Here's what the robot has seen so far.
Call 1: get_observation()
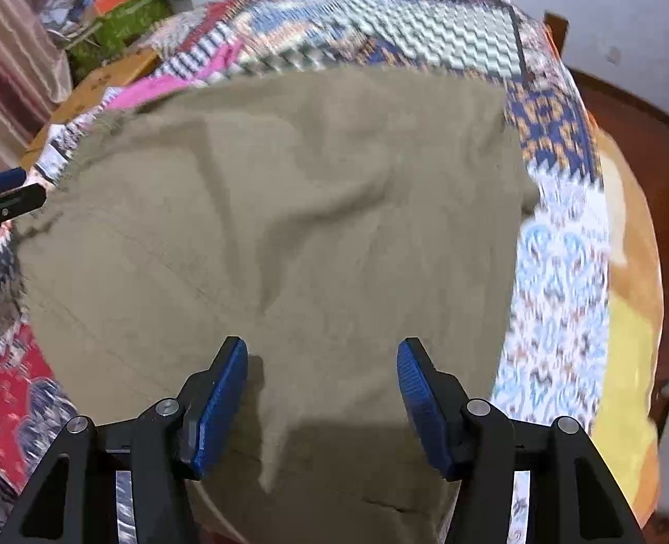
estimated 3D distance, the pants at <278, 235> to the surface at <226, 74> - 226 mm
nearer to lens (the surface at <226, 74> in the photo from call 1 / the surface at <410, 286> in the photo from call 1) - the surface at <410, 286> in the photo from call 1
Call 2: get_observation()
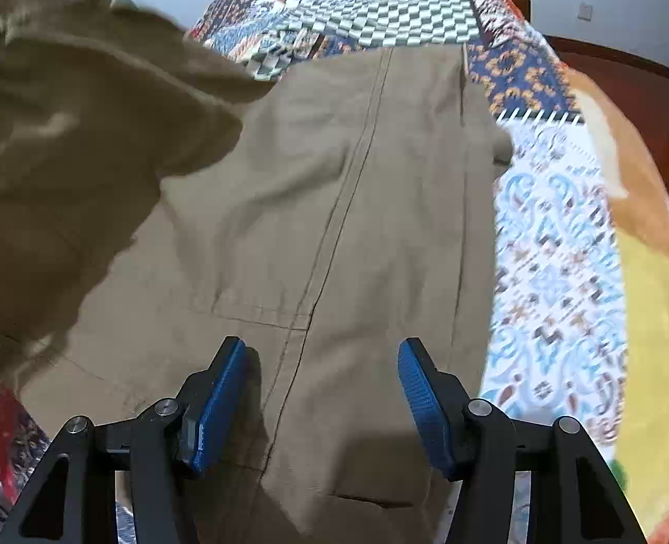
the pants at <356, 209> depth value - 157 mm
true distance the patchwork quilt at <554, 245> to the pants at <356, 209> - 108 mm
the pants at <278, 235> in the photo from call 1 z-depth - 156 mm
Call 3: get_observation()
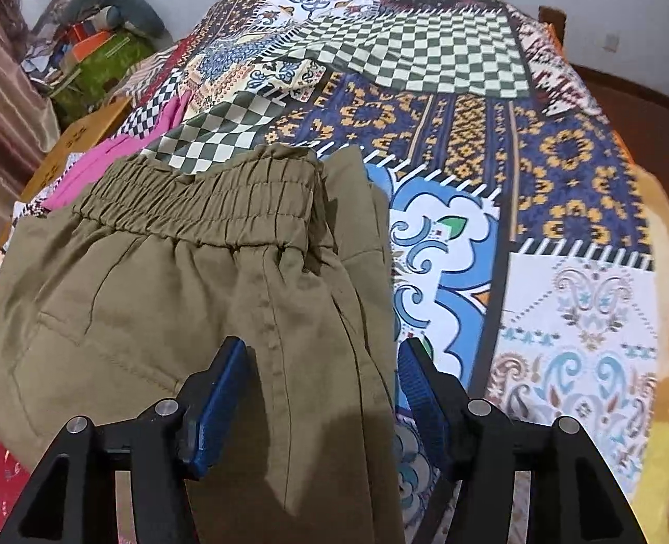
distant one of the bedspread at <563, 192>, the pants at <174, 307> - the bedspread
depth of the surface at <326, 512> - 91 mm
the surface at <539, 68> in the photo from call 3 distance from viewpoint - 212 mm
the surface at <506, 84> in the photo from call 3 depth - 226 mm
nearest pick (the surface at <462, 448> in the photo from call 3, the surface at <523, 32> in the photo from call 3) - the surface at <462, 448> in the photo from call 3
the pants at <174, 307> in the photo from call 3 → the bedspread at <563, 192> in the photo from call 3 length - 225 mm
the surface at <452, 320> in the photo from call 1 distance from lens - 156 mm
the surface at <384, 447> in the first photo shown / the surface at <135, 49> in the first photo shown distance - 1186 mm
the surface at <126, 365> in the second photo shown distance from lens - 118 mm
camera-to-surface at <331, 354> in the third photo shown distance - 120 mm
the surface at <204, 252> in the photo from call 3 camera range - 149 mm
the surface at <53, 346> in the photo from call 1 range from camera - 126 mm
